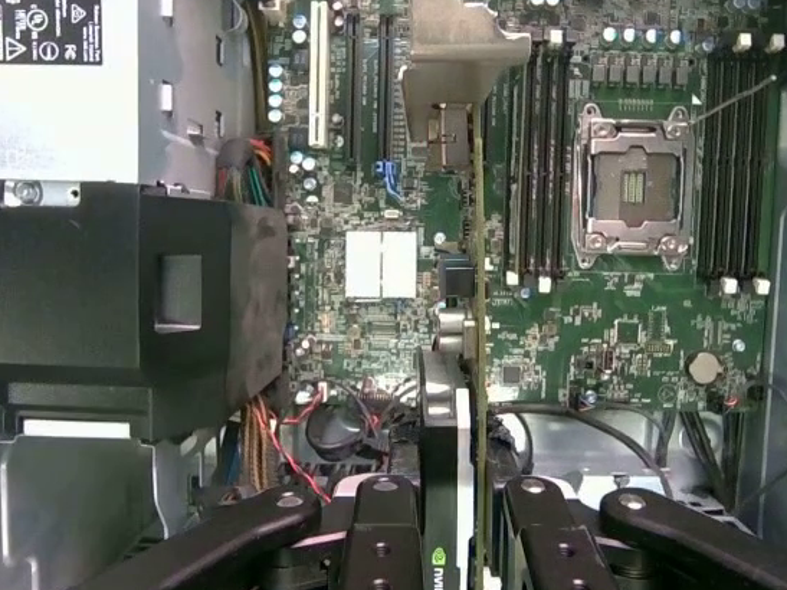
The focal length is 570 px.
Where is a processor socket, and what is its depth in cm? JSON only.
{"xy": [632, 194], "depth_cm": 35.5}
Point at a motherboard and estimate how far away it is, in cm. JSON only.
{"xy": [626, 233], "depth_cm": 35.5}
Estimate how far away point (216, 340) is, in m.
0.24
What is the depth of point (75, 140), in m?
0.21
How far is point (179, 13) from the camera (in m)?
0.25
